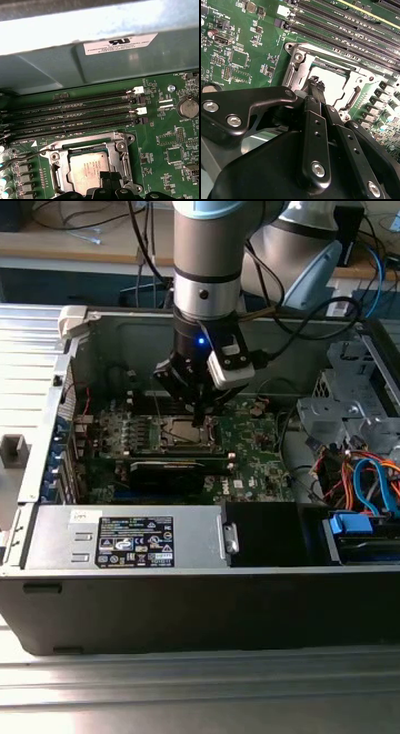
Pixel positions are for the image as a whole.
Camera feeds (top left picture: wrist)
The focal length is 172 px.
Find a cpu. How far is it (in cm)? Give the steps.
Location: (88, 170)
Edge pixels: (70, 176), (109, 169)
Span in pixels = √((109 - 70)² + (176 - 169)²) = 40 px
Physical span ≈ 4.1 cm
Distance from the camera = focal length · physical span / span in pixels = 172 · 4.1 / 40 = 17.6 cm
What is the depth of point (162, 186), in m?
0.19
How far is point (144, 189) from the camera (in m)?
0.18
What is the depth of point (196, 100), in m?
0.18
